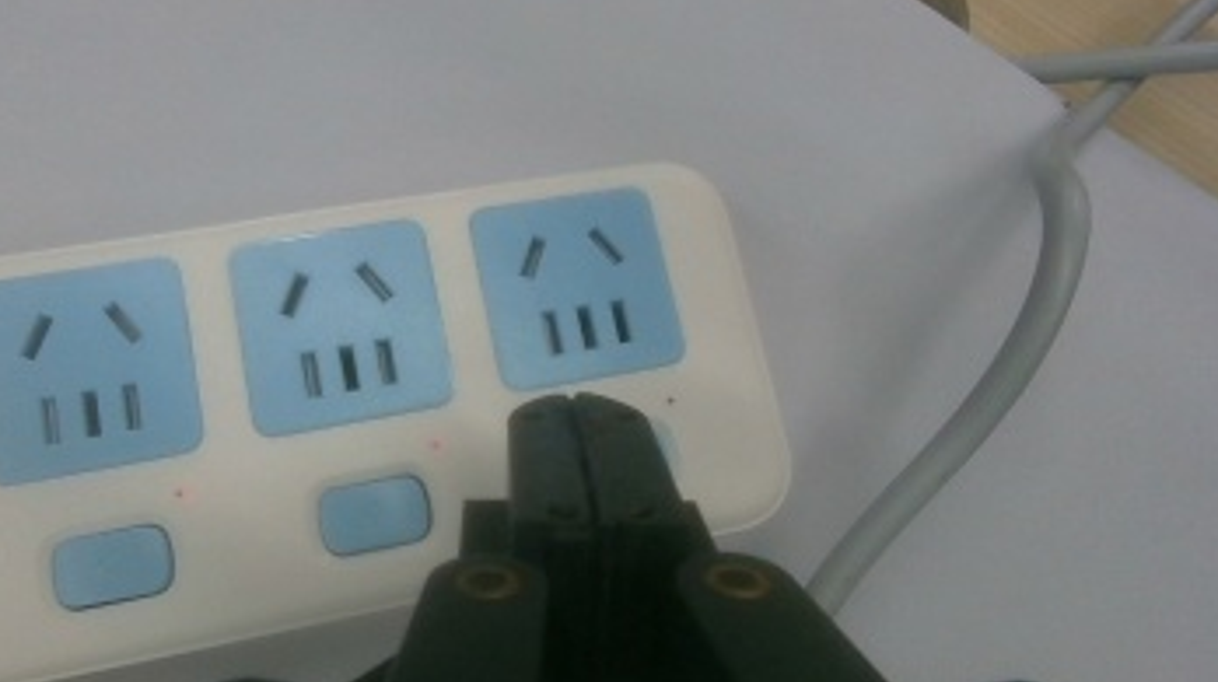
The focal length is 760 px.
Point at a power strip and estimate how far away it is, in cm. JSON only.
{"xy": [131, 452], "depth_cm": 12.3}
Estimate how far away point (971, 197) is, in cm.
18.5
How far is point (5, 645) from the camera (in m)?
0.117
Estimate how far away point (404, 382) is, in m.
0.130
